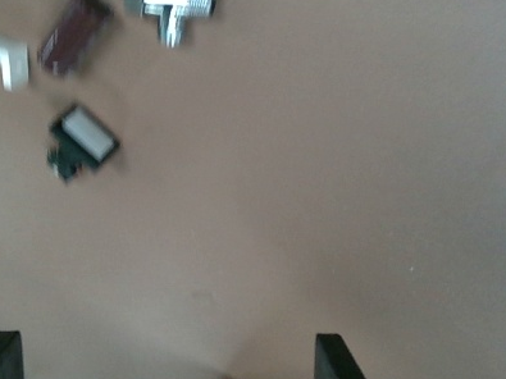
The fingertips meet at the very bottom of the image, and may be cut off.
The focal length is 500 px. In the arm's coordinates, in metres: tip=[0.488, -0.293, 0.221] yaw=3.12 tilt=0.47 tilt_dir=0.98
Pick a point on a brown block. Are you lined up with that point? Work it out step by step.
Brown block: pixel (74, 33)
Spot straight below the gripper: (267, 117)
Error right in the image: about -0.132 m
Error up in the image: about 0.060 m
Image right, in the arm's axes = (cos(yaw), sin(yaw)) = (cos(3.12), sin(3.12)) = (-1.000, 0.022)
Image up, in the arm's axes = (-sin(yaw), cos(yaw)) = (-0.022, -1.000)
Move = error right * image right + error up * image up = -0.132 * (-1.000, 0.022) + 0.060 * (-0.022, -1.000) = (0.131, -0.063) m
New position = tip + move = (0.488, -0.293) + (0.131, -0.063) = (0.619, -0.356) m
Distance to move = sqrt(0.131^2 + (-0.063)^2) = 0.145 m
Lined up (within 0.02 m)? 0.145 >= 0.02, so no
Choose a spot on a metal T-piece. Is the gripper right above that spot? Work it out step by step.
Metal T-piece: pixel (174, 1)
Spot straight below the gripper: (267, 117)
Error right in the image: about -0.060 m
Error up in the image: about 0.082 m
Image right, in the arm's axes = (cos(yaw), sin(yaw)) = (cos(3.12), sin(3.12)) = (-1.000, 0.022)
Image up, in the arm's axes = (-sin(yaw), cos(yaw)) = (-0.022, -1.000)
Move = error right * image right + error up * image up = -0.060 * (-1.000, 0.022) + 0.082 * (-0.022, -1.000) = (0.058, -0.083) m
New position = tip + move = (0.488, -0.293) + (0.058, -0.083) = (0.546, -0.376) m
Distance to move = sqrt(0.058^2 + (-0.083)^2) = 0.101 m
Lined up (within 0.02 m)? 0.101 >= 0.02, so no
